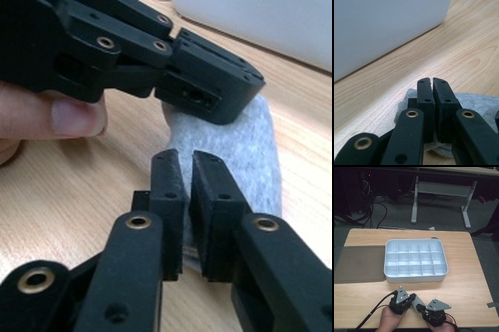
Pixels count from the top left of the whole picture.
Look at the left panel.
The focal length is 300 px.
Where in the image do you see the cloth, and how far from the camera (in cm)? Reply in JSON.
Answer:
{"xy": [244, 148], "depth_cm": 10.6}

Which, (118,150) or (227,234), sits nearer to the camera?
(227,234)

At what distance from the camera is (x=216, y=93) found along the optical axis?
115 mm

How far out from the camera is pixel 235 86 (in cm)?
11.4

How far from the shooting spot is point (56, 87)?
0.305 ft

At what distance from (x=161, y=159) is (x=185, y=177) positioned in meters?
0.013

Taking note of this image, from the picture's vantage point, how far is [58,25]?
0.080m

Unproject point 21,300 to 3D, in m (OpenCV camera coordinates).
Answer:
(-0.025, 0.023, 0.051)

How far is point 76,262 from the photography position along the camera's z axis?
0.126 meters

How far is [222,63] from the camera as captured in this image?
0.371 ft

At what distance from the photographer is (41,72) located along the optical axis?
0.089 m

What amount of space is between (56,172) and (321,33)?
0.165 meters

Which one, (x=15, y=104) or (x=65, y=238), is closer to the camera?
(x=15, y=104)

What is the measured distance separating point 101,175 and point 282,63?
13.8 cm

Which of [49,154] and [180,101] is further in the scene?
[49,154]

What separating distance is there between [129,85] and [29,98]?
0.034 meters

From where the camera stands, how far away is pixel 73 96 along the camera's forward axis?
9.5 cm

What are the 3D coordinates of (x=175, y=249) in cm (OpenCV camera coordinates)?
(0.2, 2.1, 7.7)
